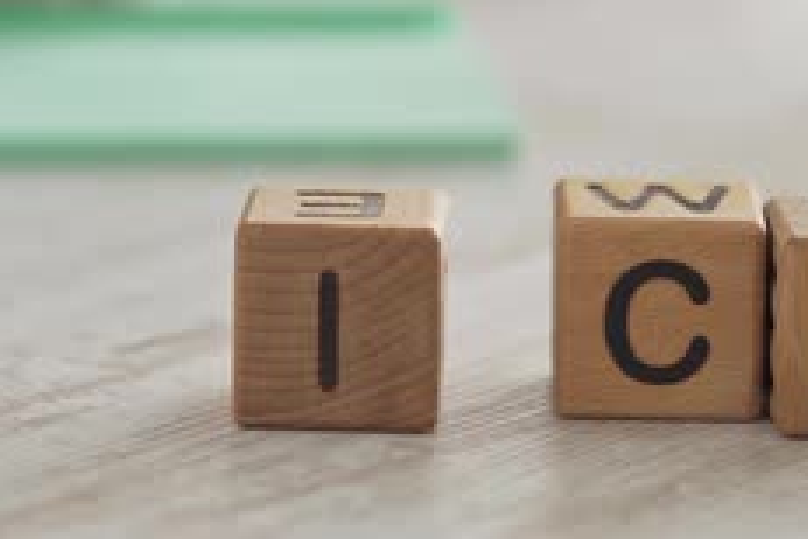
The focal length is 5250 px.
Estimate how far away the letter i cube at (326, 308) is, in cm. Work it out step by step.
Edges: (338, 187), (338, 431)
Real size ≈ 3.7 cm
Size in pixels = 431 - 187 = 244 px
Distance = focal length · real size / size in pixels = 5250 · 3.7 / 244 = 79.6 cm
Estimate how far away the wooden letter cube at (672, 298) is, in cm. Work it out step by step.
Edges: (658, 179), (658, 419)
Real size ≈ 3.7 cm
Size in pixels = 419 - 179 = 240 px
Distance = focal length · real size / size in pixels = 5250 · 3.7 / 240 = 80.9 cm
